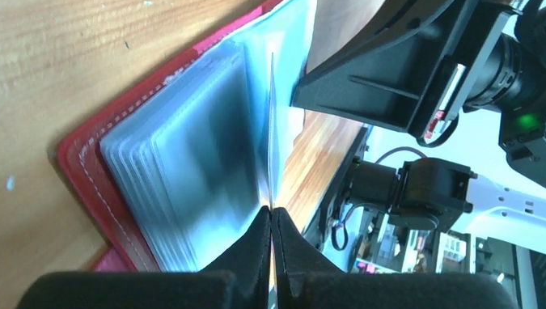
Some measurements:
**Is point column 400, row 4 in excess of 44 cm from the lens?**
No.

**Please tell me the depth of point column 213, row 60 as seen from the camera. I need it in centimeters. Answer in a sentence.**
In camera coordinates, point column 213, row 60 has a depth of 12.5 cm.

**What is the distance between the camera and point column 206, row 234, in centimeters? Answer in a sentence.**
Measured from the camera, point column 206, row 234 is 14.0 cm away.

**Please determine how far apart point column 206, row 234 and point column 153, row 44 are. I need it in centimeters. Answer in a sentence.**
Measured point to point, point column 206, row 234 and point column 153, row 44 are 7.4 cm apart.

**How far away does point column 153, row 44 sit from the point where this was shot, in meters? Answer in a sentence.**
Along the camera's viewing axis, point column 153, row 44 is 0.109 m out.

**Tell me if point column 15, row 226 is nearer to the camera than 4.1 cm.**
No.

